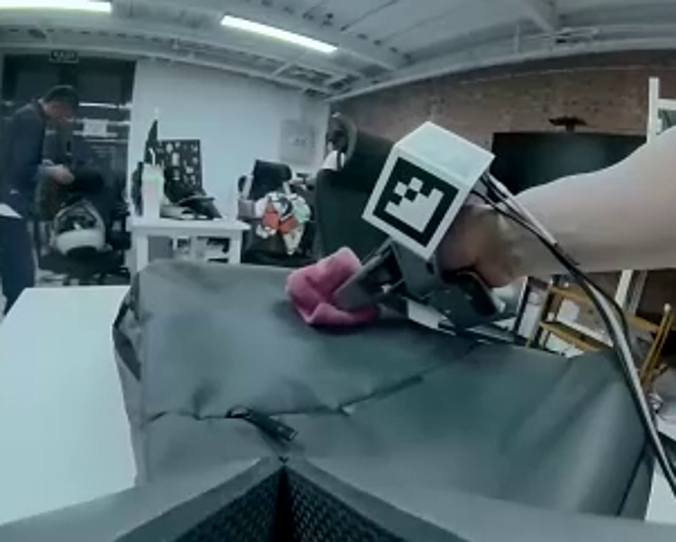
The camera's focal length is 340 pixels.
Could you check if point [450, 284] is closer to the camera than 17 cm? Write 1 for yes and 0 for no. 0
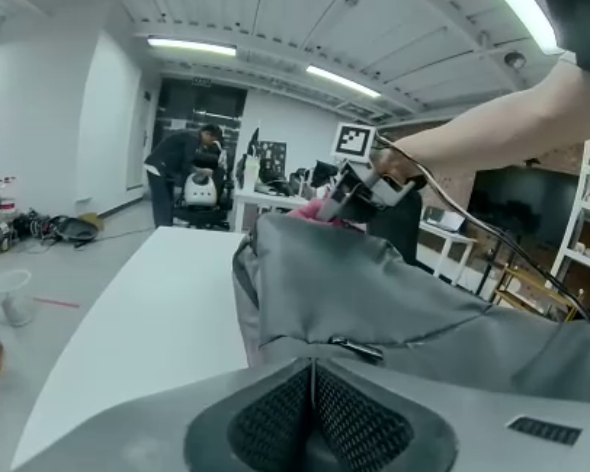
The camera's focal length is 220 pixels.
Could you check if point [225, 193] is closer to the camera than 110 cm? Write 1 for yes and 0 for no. 0
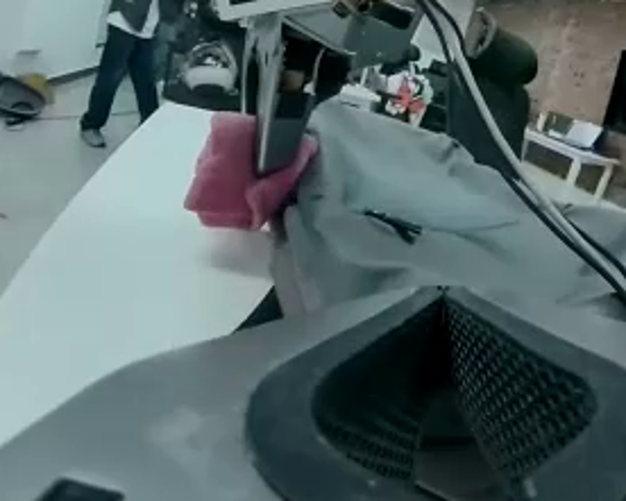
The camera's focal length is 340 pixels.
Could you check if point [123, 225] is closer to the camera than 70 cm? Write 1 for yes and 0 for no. 1
